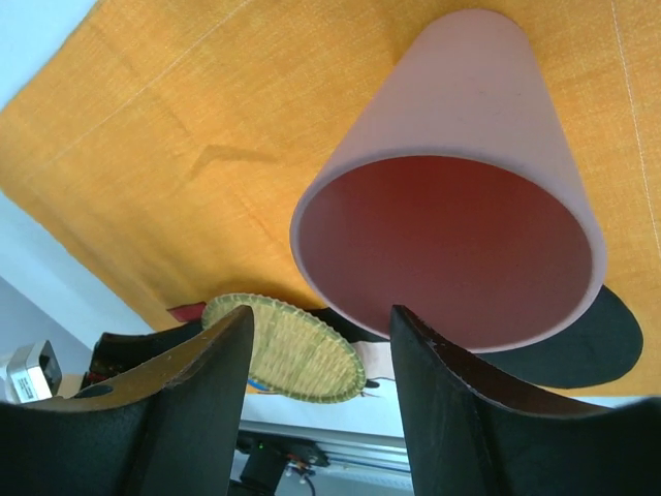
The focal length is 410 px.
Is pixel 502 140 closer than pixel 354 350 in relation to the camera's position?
Yes

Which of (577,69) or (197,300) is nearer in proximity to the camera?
(577,69)

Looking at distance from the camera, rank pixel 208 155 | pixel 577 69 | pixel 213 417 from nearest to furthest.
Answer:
pixel 213 417 < pixel 577 69 < pixel 208 155

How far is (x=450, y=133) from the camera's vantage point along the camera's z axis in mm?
90

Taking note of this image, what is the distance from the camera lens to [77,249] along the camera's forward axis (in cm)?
44.8

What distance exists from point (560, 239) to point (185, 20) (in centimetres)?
22.0

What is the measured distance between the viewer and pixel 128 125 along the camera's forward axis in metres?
0.29

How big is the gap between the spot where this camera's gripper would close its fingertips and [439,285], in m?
0.04

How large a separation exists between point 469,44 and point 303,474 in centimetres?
76.5

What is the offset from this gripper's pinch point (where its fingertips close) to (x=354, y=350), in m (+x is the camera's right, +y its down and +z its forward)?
(0.026, 0.069, 0.216)

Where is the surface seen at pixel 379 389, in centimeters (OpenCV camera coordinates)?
(5.3, 14.7, 43.3)

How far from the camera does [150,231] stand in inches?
14.74

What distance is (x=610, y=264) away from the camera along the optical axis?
0.24 metres

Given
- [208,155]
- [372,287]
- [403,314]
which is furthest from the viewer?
[208,155]

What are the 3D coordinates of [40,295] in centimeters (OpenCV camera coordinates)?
(-42.5, 6.4, 58.7)

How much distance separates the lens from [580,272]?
0.11 meters

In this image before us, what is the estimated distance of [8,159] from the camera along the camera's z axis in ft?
1.23

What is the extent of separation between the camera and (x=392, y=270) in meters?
0.15

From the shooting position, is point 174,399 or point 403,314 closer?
point 174,399

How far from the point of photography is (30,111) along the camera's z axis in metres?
0.32

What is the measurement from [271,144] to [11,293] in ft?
2.05

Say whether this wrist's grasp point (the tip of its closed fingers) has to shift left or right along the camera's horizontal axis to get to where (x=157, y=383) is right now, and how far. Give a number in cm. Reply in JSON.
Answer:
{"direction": "left", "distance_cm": 2.9}

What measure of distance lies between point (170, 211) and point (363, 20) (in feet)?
0.74

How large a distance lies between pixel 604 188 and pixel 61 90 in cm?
35.9

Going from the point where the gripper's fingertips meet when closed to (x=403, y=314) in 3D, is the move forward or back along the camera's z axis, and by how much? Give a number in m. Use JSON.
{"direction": "back", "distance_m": 0.021}

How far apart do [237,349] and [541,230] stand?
0.10 m

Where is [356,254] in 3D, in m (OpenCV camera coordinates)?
(0.010, 0.001, 0.150)
